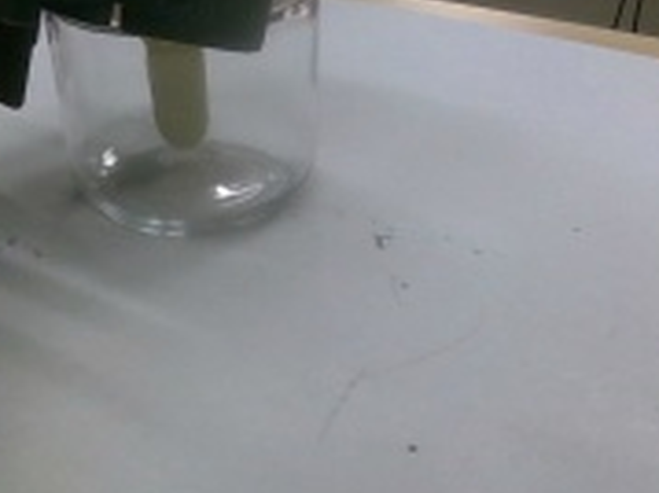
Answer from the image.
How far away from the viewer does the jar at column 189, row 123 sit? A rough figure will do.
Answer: 233 mm
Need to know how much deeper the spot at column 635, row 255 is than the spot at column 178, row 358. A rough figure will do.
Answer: 46 mm
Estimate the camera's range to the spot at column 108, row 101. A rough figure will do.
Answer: 231 mm
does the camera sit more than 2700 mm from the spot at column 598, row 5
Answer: nope
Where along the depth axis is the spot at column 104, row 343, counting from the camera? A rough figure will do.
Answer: 208 mm
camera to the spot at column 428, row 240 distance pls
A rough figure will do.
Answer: 254 mm
